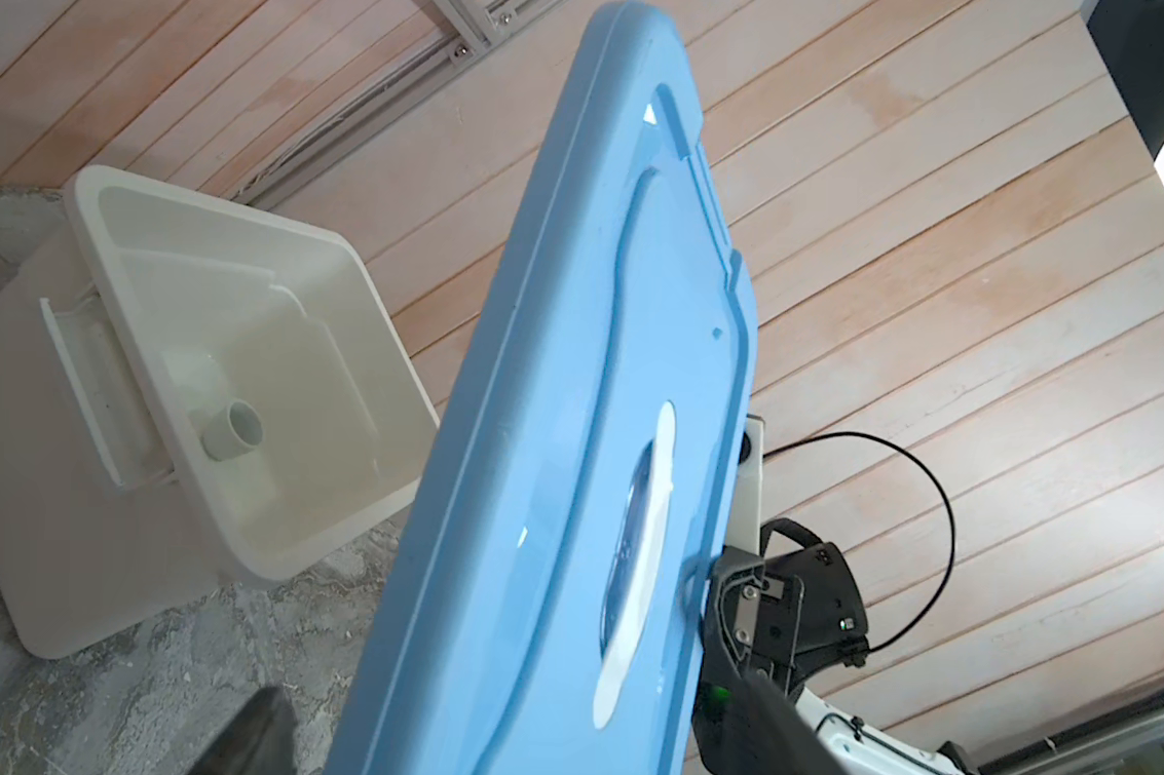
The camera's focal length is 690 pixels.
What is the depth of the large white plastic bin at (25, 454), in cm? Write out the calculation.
Actual size ≈ 22.2 cm
Opposite edges: (88, 169), (250, 583)
Apparent size = √((250 − 88)² + (583 − 169)²) = 445 px
Depth = focal length × actual size / apparent size = 690 × 22.2 / 445 = 34.4 cm
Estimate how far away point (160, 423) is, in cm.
33.5
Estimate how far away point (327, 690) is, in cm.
60.2
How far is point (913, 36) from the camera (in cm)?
76.3
